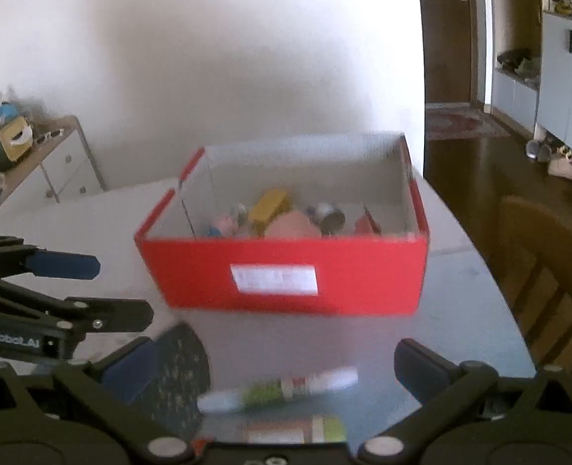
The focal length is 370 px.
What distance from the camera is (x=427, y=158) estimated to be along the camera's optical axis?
6.936 ft

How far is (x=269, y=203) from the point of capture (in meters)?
0.488

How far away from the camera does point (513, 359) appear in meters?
0.283

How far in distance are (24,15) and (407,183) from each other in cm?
140.9

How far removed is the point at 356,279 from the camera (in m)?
0.324

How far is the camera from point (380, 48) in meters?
1.107

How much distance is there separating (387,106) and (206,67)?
2.118ft

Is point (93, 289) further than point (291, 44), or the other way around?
point (291, 44)

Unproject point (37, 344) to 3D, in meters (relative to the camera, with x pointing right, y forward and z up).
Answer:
(-0.104, 0.122, -0.045)

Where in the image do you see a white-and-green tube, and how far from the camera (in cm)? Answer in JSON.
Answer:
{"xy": [280, 390], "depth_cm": 28.9}

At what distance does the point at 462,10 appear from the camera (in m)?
2.237

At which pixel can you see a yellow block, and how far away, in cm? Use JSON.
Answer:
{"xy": [270, 210], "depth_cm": 47.5}

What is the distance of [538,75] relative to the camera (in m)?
1.901

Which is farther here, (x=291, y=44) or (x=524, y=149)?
(x=524, y=149)

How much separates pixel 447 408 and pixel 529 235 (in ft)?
1.577

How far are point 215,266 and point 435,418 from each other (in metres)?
0.296

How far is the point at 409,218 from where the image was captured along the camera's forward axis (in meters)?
0.383

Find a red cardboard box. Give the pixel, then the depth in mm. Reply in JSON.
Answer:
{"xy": [285, 274], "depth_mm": 333}

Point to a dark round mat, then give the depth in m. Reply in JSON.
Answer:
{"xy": [182, 383], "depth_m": 0.325}

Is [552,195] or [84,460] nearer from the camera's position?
[84,460]

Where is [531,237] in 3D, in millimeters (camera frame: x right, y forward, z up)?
(343, 430, -2)
